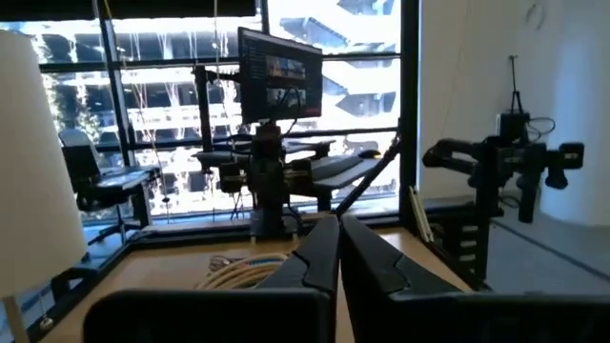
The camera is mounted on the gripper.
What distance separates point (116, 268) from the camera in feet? 2.3 ft
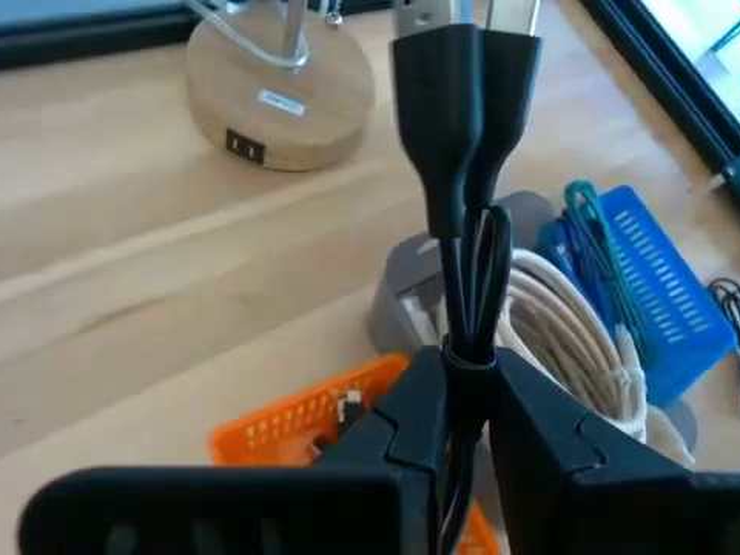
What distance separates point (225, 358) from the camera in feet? 1.0 ft
